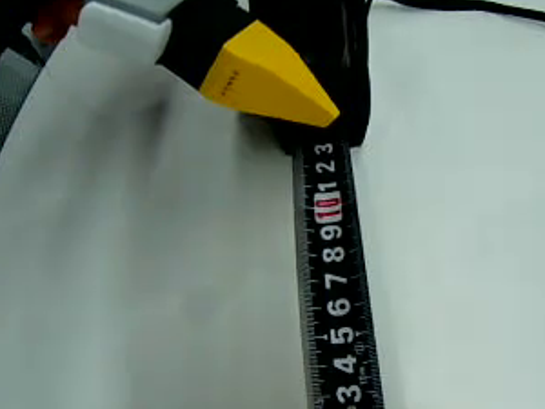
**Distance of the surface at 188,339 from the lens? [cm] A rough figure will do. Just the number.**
15

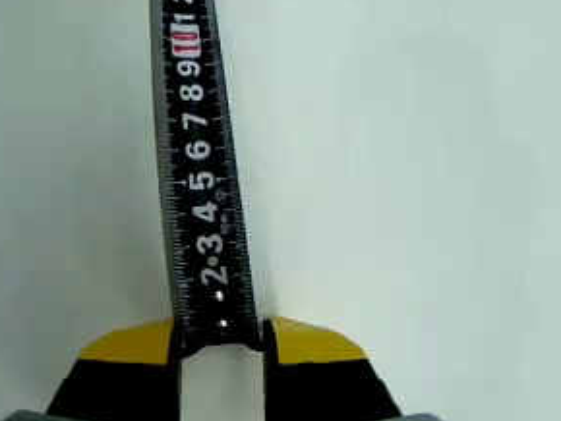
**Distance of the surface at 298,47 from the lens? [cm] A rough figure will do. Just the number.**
15

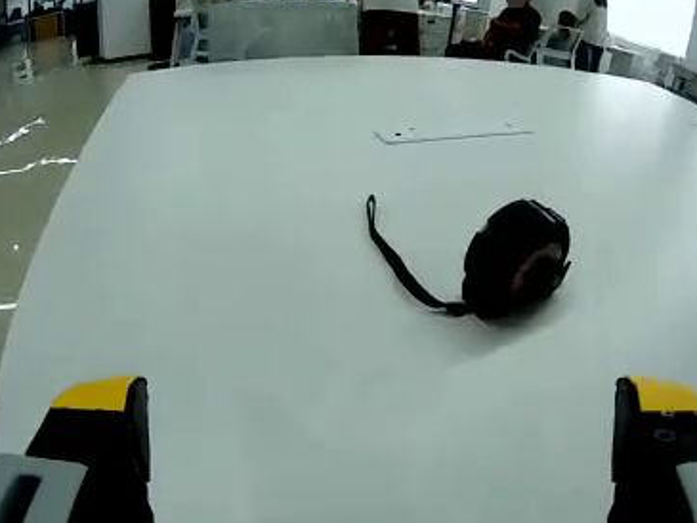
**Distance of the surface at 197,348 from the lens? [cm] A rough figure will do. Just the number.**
27

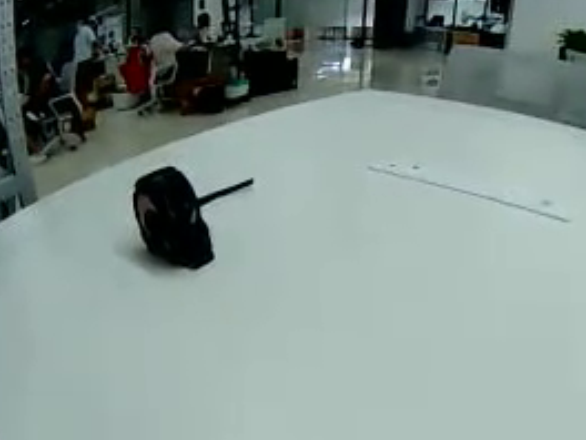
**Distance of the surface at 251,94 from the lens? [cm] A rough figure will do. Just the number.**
498

